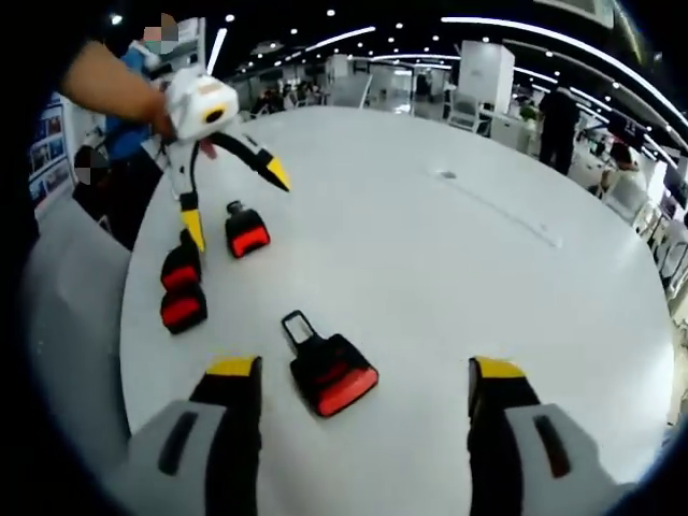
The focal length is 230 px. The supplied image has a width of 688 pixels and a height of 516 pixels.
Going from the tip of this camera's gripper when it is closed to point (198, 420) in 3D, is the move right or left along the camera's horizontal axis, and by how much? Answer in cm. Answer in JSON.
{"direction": "left", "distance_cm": 4.9}

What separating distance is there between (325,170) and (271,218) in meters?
0.188

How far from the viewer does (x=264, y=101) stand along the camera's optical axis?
3.982m

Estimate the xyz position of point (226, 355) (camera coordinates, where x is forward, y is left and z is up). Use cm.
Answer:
(16.5, 11.2, -8.1)

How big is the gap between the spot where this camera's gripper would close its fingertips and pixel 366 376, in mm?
15

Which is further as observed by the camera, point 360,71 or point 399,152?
point 360,71

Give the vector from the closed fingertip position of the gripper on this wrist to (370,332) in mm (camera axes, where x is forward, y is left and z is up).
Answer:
(59, -9, 3)

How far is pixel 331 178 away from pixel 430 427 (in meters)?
0.400

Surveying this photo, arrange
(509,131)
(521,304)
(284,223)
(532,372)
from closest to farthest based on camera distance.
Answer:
(532,372) → (521,304) → (284,223) → (509,131)

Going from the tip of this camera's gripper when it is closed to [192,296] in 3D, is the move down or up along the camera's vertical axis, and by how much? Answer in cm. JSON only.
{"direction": "up", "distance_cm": 3.0}

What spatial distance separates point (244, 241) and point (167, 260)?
0.108m

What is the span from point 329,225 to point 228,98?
20.3cm

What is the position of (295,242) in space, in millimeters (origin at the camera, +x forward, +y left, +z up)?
(271, 72, 25)

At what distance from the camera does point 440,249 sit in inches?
10.11

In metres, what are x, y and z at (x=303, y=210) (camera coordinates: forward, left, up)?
(0.323, 0.075, 0.077)

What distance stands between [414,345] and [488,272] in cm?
13.1

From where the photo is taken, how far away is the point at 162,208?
38.9cm

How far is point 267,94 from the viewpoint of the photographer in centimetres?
393.3

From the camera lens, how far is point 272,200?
1.152 feet

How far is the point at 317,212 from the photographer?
31.8 cm

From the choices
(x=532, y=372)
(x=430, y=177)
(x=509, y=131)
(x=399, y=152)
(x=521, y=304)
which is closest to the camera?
(x=532, y=372)

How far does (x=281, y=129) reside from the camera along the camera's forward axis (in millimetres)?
847

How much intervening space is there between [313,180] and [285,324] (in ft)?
0.987

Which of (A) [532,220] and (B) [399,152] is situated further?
(B) [399,152]

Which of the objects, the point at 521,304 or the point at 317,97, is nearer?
the point at 521,304

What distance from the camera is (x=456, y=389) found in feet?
0.473

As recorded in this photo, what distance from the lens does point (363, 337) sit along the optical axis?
182 mm
